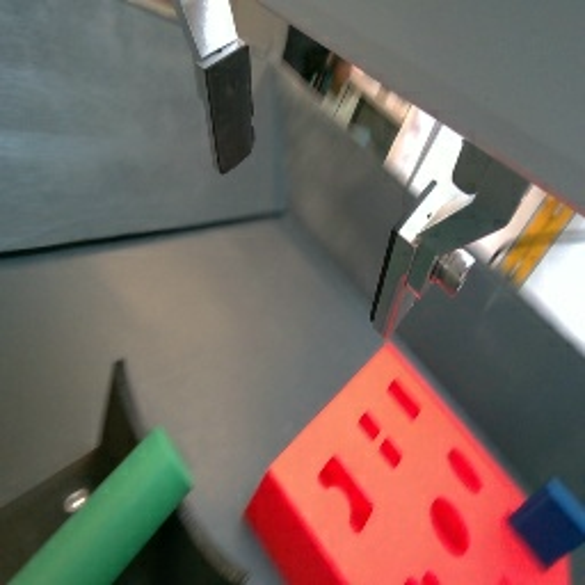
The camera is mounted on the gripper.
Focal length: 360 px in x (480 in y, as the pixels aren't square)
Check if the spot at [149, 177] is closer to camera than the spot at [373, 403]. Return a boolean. false
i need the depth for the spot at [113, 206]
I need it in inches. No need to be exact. About 15 in from the camera.
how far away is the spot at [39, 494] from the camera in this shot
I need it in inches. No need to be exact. That's 9 in.
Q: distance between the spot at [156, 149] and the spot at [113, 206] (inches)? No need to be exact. Roughly 3 in.
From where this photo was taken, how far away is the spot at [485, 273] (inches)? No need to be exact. Maybe 19 in.
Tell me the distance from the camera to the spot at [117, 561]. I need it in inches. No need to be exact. Roughly 7 in.
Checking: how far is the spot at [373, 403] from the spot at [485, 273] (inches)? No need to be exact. approx 10 in
